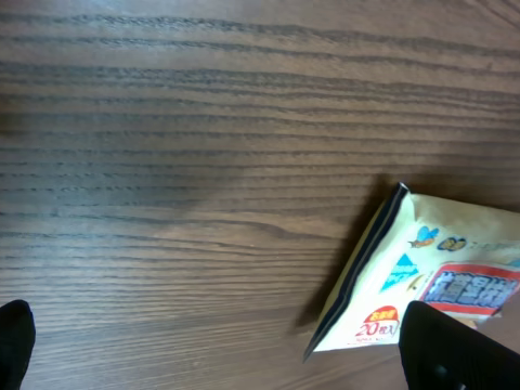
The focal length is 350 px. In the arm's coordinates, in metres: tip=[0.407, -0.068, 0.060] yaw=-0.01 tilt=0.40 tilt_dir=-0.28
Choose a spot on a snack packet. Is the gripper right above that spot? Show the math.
Snack packet: at (451, 254)
Spot straight below the gripper: (146, 194)
Error right in the image: about 0.205 m
Error up in the image: about -0.085 m
Image right, in the arm's axes = (cos(yaw), sin(yaw)) = (cos(-0.01), sin(-0.01)) = (1.000, -0.010)
Image up, in the arm's axes = (-sin(yaw), cos(yaw)) = (0.010, 1.000)
Move = error right * image right + error up * image up = 0.205 * (1.000, -0.010) + (-0.085) * (0.010, 1.000) = (0.204, -0.087) m
Target = tip + move = (0.407, -0.068) + (0.204, -0.087) = (0.611, -0.155) m
Length of the move = sqrt(0.204^2 + (-0.087)^2) = 0.222 m
Lined up (within 0.02 m)? 0.222 >= 0.02, so no
